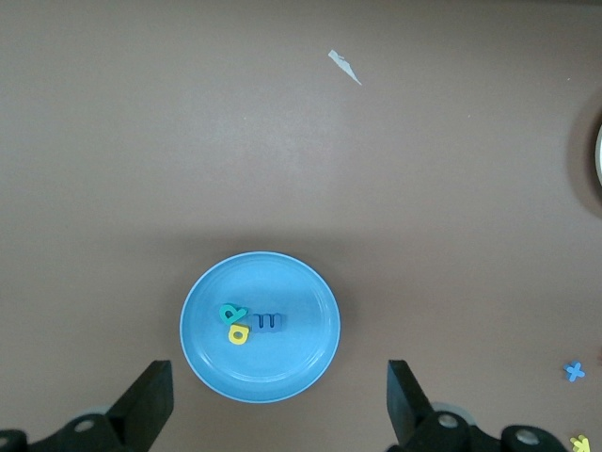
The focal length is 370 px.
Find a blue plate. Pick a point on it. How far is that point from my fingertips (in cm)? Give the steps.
Where the fingertips would meet: pixel (281, 368), depth ≈ 16.4 cm
Blue plate: pixel (283, 357), depth ≈ 47.6 cm
Ahead = object depth − fingertip depth = 47.6 − 16.4 = 31.2 cm
Right of the fingertips ≈ -1.6 cm
Down from the fingertips ≈ 10.4 cm
Total distance = √(ahead² + right² + down²) = √(31.2² + (-1.6)² + 10.4²) = 32.9 cm
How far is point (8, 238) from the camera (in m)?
0.434
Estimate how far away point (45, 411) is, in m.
0.467
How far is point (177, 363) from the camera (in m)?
0.473
